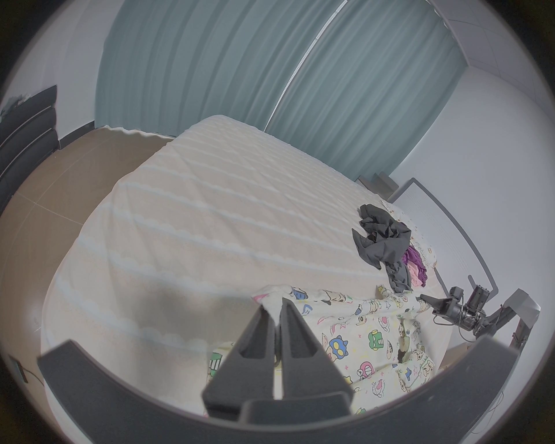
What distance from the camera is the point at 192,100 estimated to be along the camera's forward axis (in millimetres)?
898

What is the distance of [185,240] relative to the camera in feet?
0.709

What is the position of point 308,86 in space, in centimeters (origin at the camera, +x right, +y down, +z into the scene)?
(25.0, -107.0, 92.4)

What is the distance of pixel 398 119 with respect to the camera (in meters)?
1.088

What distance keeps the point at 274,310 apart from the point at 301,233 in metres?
0.299

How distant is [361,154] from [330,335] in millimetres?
1756

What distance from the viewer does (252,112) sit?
3.407ft

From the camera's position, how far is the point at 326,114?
1.095 metres

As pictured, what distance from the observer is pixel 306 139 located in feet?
4.132

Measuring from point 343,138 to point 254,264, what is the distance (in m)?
1.525

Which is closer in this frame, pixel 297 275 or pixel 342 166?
pixel 297 275

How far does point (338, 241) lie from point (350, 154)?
139.1 cm

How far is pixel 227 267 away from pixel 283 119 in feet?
4.236

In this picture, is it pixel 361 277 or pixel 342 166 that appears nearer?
pixel 361 277

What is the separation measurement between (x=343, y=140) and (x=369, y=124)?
1.073 ft

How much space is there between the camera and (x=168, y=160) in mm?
321

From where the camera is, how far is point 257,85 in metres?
0.888

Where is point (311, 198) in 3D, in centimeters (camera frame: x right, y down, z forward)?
(12.6, -8.5, 53.7)

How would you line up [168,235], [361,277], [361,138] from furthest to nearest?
[361,138] > [361,277] > [168,235]

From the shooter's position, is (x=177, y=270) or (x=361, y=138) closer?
(x=177, y=270)

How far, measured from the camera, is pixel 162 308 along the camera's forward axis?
0.139 metres

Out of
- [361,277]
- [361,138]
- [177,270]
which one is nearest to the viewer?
[177,270]

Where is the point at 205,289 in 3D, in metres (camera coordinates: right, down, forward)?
(-0.098, 0.093, 0.183)
